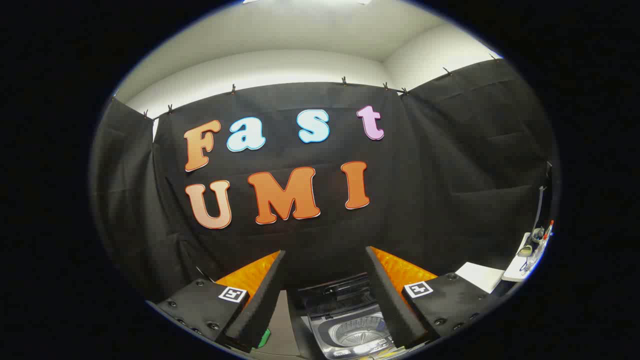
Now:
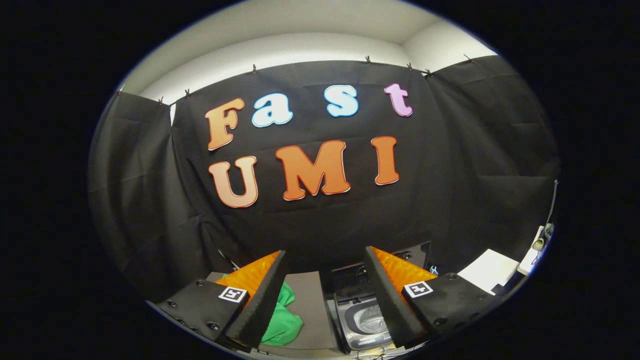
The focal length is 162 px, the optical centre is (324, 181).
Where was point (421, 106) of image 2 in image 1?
[393, 127]
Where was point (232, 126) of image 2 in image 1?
[208, 148]
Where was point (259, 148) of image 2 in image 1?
[232, 173]
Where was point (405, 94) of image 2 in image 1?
[377, 116]
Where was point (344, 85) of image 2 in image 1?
[317, 109]
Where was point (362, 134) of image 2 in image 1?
[332, 160]
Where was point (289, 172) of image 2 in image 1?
[261, 198]
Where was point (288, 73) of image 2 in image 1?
[264, 96]
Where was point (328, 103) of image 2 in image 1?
[300, 128]
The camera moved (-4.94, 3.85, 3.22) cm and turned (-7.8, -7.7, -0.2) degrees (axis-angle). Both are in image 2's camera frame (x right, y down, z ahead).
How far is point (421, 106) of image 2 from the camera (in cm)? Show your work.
Same point in image 1: (393, 127)
Lens distortion: too large to triangulate
Estimated depth ≈ 91.7 cm
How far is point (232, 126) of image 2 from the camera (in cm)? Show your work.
Same point in image 1: (208, 148)
Lens distortion: too large to triangulate
Estimated depth ≈ 78.3 cm
